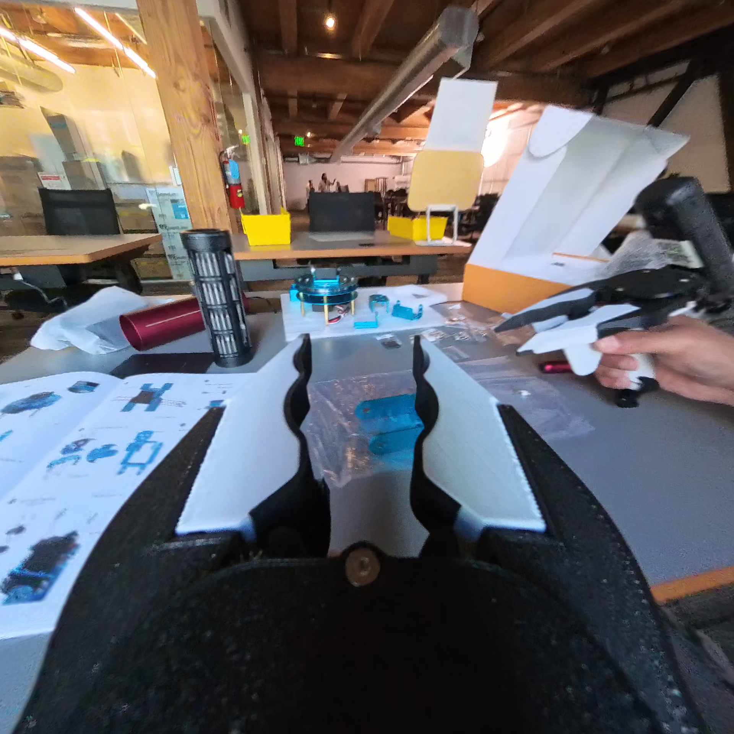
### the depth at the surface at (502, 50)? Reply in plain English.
Approximately 489.3 centimeters.

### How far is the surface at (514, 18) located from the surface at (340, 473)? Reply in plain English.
Estimated: 729.0 centimeters.

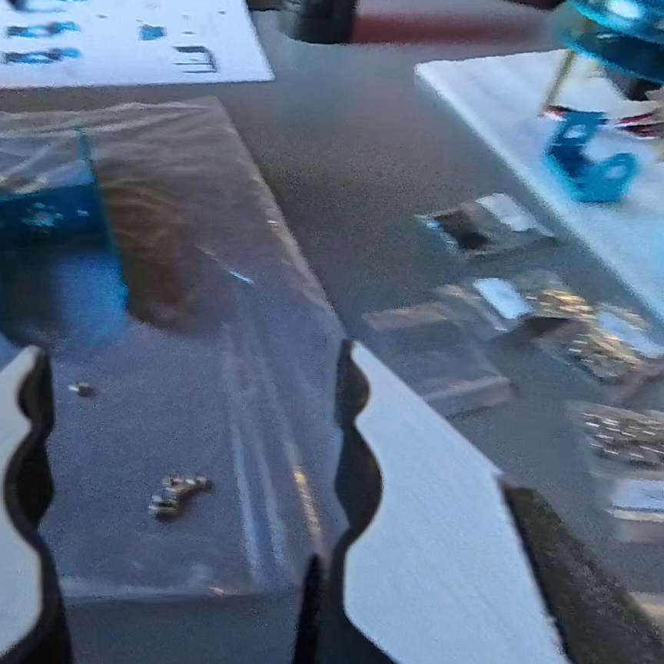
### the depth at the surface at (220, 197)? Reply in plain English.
Approximately 33.1 centimeters.

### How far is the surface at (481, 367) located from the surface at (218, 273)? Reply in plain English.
Estimated: 12.2 centimeters.

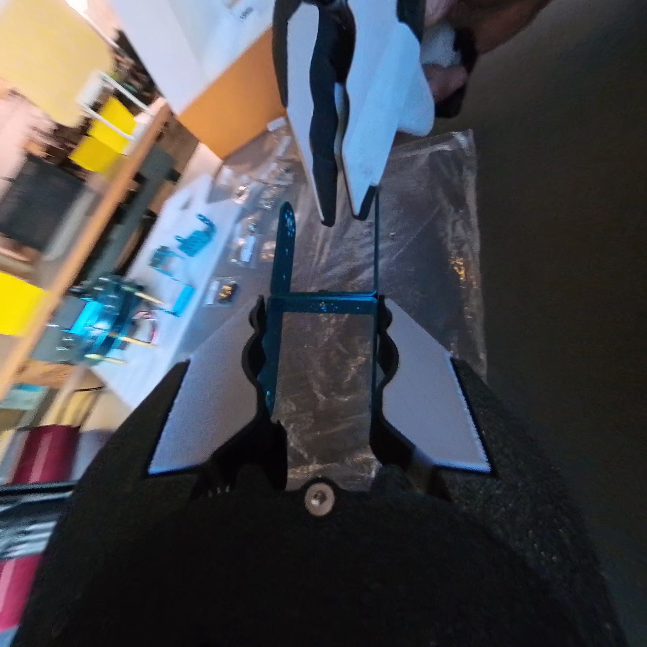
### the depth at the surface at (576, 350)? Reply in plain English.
Approximately 13.3 centimeters.

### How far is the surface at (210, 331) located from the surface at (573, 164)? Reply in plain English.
Estimated: 33.3 centimeters.

